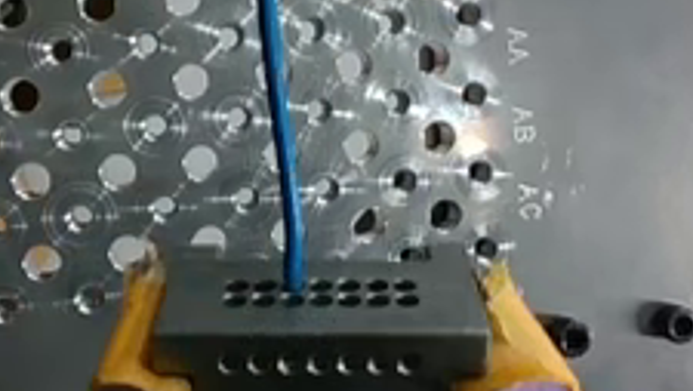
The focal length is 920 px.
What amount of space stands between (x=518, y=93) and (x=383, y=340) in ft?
0.456

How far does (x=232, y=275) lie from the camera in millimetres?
123

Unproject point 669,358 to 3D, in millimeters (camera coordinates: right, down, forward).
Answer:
(86, 43, 254)

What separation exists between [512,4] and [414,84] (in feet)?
0.106

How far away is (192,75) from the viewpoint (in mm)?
221

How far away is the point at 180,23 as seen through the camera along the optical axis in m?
0.219

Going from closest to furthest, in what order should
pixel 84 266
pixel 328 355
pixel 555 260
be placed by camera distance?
pixel 328 355 → pixel 84 266 → pixel 555 260

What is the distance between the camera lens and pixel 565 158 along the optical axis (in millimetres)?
241

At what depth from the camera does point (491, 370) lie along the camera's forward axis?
11.4 centimetres

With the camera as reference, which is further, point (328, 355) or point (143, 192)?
point (143, 192)

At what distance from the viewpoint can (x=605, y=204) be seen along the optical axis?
24.5 cm

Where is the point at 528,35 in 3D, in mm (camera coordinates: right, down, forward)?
(46, -41, 236)

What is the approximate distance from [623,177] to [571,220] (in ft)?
0.059

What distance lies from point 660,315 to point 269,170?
11.1 cm

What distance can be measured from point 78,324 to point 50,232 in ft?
0.077

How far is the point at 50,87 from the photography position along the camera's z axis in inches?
8.44

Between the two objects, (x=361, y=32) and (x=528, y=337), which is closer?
(x=528, y=337)

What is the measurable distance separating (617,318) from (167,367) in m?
0.166

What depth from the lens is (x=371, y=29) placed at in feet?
0.747

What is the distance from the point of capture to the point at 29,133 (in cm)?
21.5

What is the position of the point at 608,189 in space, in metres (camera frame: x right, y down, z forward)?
(0.068, -0.002, 0.245)

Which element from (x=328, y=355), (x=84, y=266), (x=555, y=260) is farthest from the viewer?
(x=555, y=260)

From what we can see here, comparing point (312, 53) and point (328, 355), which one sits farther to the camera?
point (312, 53)
